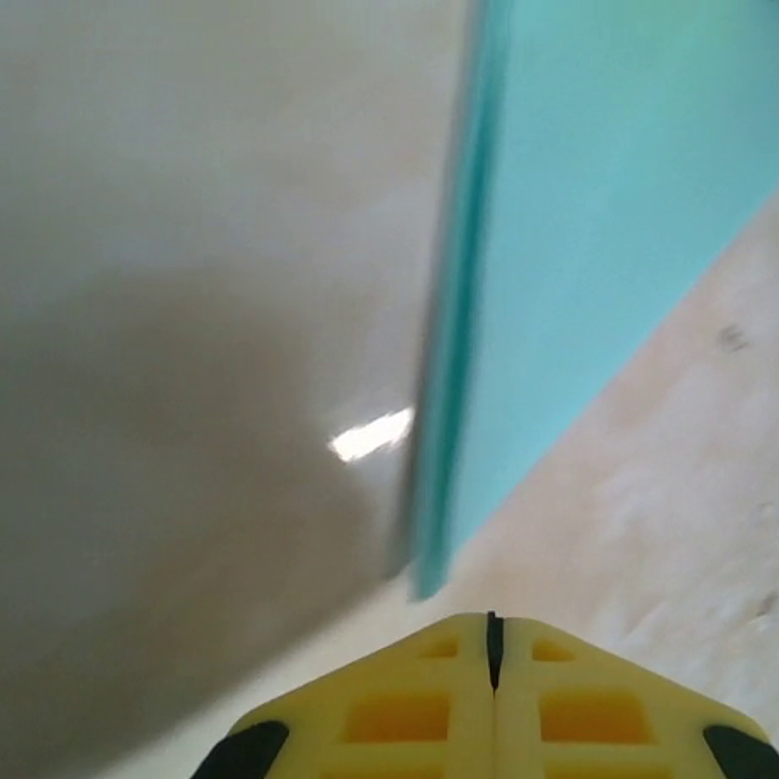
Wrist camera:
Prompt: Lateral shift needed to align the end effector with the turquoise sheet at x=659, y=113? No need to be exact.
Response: Right by 3 cm

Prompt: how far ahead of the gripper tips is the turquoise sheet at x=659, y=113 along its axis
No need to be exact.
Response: 5 cm

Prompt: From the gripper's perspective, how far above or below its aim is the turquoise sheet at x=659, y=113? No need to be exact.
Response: Up by 7 cm

